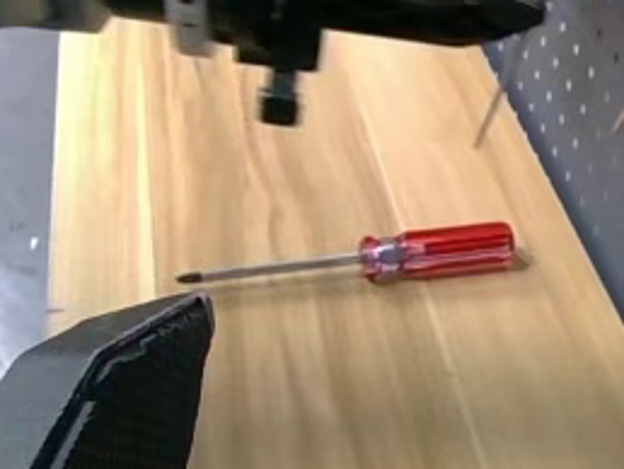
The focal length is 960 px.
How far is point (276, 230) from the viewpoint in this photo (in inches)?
21.24

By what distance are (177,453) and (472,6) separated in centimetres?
25.1

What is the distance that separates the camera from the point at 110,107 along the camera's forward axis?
62.7 cm

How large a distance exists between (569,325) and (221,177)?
0.222 metres

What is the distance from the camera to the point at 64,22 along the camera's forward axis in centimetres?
34.9

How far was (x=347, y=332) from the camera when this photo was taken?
484 millimetres

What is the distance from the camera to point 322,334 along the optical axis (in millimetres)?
483

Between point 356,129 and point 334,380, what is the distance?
0.658ft

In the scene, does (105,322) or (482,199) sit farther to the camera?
(482,199)

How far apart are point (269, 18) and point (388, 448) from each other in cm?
20.6

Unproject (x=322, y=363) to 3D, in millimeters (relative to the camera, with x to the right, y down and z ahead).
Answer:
(6, 63, 469)

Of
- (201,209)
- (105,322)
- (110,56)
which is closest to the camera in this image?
(105,322)

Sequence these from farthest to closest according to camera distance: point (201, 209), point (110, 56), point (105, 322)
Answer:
point (110, 56)
point (201, 209)
point (105, 322)

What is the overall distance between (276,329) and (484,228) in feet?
0.414

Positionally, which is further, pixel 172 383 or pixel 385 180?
pixel 385 180

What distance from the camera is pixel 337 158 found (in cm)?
58.6

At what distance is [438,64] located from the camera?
26.04 inches

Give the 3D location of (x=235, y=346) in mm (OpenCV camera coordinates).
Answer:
(-36, 55, 479)

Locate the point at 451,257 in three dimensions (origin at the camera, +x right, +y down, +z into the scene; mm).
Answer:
(75, 12, 510)

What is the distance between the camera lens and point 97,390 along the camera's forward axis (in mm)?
77

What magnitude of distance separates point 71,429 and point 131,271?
0.452 metres

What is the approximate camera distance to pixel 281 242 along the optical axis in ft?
1.748
